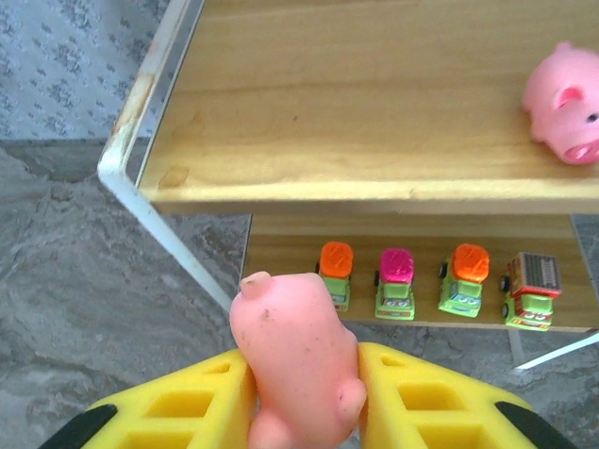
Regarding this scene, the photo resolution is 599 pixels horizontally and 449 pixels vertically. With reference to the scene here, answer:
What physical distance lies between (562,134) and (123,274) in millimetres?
540

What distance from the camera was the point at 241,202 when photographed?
16.3 centimetres

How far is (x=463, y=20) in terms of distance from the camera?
20.7cm

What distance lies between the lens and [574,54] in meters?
0.15

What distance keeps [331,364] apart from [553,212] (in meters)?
0.13

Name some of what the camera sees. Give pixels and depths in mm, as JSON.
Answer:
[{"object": "resting pig", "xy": [564, 102], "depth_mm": 139}, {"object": "shelf", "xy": [356, 111], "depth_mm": 179}, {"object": "held pig", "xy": [295, 342], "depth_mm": 79}]

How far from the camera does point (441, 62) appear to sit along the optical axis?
0.625 ft

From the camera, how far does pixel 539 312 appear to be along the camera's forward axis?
0.26 metres

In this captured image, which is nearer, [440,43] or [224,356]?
[224,356]

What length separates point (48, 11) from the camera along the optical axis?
48.6 cm

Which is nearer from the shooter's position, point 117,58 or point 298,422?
point 298,422

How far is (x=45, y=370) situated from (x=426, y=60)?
1.828 feet

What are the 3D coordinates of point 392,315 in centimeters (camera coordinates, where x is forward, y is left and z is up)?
(28.8, -7.3, -7.1)

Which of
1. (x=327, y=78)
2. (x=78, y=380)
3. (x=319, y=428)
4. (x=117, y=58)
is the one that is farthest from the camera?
(x=117, y=58)

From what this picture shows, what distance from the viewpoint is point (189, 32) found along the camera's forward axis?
0.745 feet

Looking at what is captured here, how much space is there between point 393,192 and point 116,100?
0.60 metres

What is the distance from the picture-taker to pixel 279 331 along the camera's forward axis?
79mm

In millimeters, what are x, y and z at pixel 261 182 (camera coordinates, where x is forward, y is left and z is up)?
(164, 17, 19)
